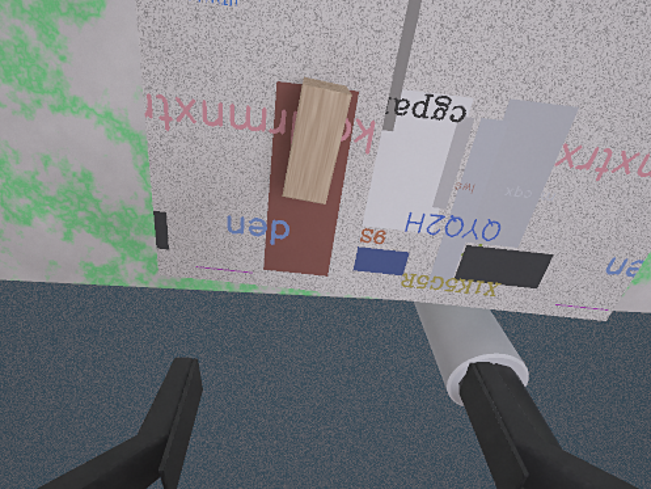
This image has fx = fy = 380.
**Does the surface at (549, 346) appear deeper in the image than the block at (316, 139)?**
Yes.

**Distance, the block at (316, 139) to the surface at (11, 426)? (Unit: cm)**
253.7 centimeters.

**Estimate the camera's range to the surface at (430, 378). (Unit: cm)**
179.6 centimeters.

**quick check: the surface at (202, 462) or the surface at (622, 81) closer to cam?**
The surface at (622, 81).

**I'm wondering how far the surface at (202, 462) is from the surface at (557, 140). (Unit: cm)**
234.4 centimeters.

